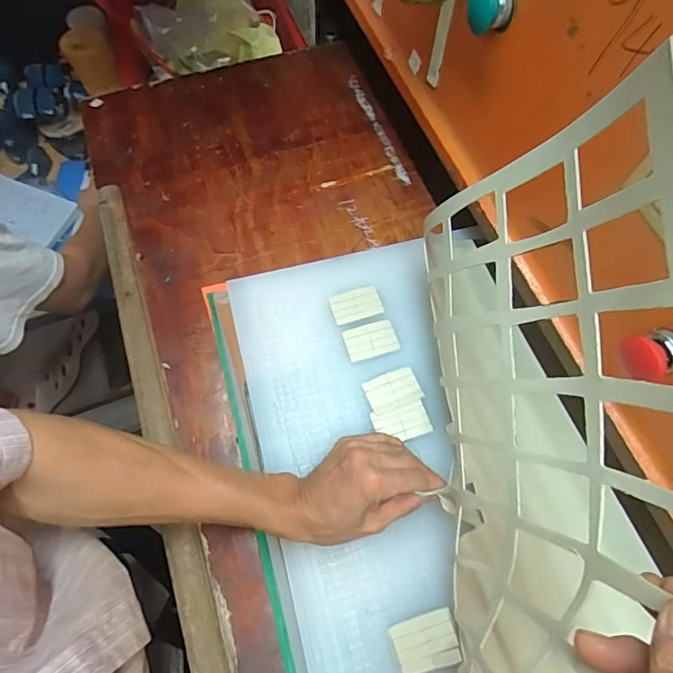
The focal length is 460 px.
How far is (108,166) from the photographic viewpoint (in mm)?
665

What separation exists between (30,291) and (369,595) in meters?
0.520

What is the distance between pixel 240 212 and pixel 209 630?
0.497 metres

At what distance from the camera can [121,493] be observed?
35.3cm

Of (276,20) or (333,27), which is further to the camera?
(276,20)

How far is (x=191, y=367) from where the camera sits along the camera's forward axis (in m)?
0.547

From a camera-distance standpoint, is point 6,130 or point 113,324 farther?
point 113,324

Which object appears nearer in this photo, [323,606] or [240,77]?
[323,606]

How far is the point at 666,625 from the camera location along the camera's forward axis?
18.9cm

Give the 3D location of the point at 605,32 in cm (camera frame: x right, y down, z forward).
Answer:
(18.2, -20.6, 30.8)

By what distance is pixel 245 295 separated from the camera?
547 millimetres

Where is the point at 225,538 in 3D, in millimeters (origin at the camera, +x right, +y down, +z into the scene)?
(-115, 210, 472)

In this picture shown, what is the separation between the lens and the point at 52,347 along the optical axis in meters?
1.262

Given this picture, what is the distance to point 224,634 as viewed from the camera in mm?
429

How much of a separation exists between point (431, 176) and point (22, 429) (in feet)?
1.865

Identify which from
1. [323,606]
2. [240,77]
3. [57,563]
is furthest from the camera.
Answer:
[240,77]

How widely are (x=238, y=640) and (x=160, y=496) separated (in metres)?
0.187

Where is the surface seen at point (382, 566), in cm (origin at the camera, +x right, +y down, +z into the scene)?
(4.4, 21.7, 43.0)

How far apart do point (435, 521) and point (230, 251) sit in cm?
41.7

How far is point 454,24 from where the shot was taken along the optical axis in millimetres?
459

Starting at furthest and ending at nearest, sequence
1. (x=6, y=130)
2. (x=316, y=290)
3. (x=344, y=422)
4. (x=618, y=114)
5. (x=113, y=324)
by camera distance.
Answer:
1. (x=113, y=324)
2. (x=6, y=130)
3. (x=316, y=290)
4. (x=344, y=422)
5. (x=618, y=114)

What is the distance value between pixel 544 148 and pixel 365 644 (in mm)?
425

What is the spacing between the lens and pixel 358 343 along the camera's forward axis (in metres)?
0.523
